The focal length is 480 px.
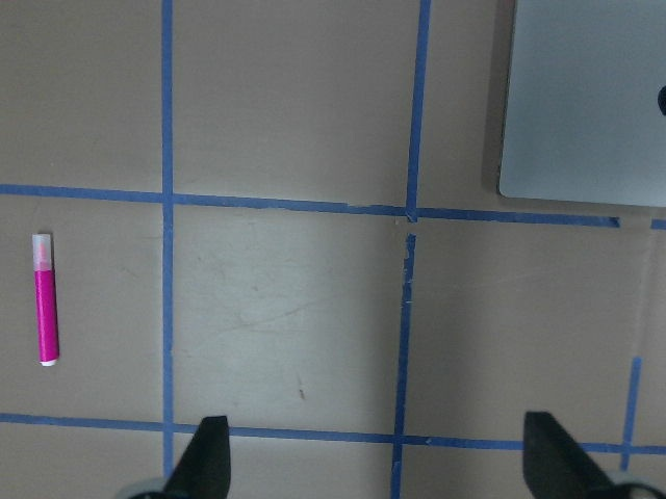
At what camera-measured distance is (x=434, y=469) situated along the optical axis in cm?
51.2

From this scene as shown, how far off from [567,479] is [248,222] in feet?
1.305

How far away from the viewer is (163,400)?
0.504 metres

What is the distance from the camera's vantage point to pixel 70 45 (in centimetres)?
45.6

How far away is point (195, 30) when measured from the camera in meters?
0.454

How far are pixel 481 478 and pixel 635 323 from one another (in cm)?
22.7

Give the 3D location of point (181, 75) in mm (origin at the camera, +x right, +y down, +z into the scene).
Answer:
(-147, -168, 460)

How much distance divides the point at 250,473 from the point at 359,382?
0.509 ft

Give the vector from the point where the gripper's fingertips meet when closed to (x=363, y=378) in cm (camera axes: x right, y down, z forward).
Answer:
(1.6, 7.5, 33.9)

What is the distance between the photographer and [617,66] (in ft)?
1.467

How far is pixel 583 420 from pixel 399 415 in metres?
0.193

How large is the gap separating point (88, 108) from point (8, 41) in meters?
0.097

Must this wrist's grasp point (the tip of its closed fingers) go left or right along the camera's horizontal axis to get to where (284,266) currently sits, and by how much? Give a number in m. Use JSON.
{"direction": "left", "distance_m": 0.064}

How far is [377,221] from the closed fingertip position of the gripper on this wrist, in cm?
33.0

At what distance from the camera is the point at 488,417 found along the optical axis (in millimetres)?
504

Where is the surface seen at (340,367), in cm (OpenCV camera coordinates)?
(0.5, 12.0, 49.8)

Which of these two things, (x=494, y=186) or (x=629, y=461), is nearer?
(x=494, y=186)

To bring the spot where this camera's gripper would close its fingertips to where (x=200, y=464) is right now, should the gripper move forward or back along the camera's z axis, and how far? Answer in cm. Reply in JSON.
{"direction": "back", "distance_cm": 4.4}

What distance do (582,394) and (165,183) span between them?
0.475 m

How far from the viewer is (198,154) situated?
47.0 centimetres

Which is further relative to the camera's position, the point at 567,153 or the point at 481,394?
the point at 481,394

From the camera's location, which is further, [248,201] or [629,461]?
[629,461]

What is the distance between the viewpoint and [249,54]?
1.499 feet

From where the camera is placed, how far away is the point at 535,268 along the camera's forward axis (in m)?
0.483

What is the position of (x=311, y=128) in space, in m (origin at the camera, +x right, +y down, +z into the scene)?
(-0.023, -0.119, 0.466)
